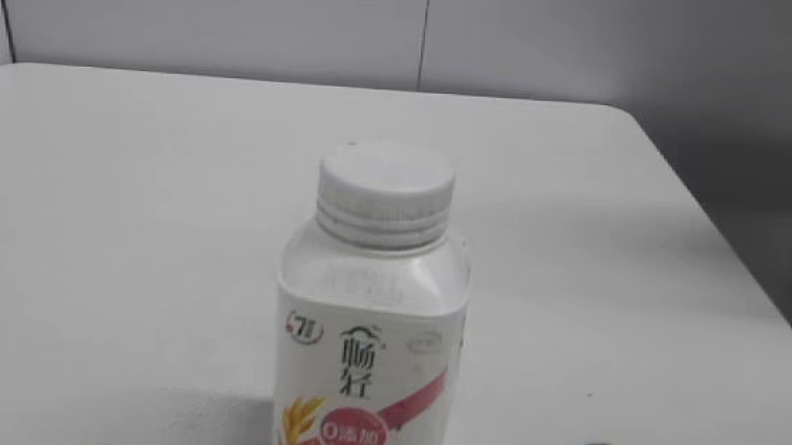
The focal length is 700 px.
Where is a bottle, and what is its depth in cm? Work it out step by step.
Location: (366, 387)
Endpoints: (277, 324), (460, 351)
Span in pixels = √((460 - 277)² + (351 - 324)²) = 185 px
True span ≈ 5.6 cm
Depth = focal length · true span / span in pixels = 700 · 5.6 / 185 = 21.2 cm
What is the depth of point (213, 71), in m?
0.659
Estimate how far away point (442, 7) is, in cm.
61.0
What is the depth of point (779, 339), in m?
0.359
